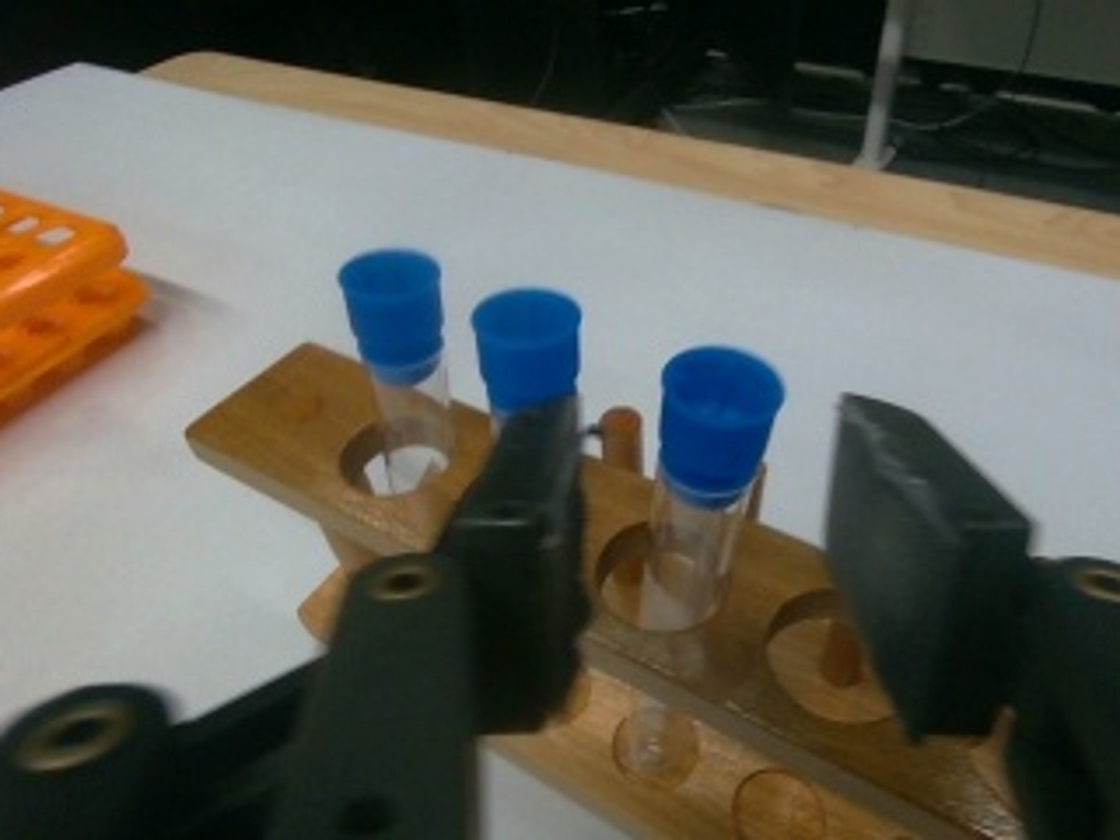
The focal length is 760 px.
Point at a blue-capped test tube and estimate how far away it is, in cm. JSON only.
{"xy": [390, 278], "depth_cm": 12.5}
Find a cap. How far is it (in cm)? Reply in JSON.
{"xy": [526, 320], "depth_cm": 11.6}
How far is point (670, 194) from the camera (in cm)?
39.3
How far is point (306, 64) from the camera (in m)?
1.519
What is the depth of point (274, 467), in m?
0.149
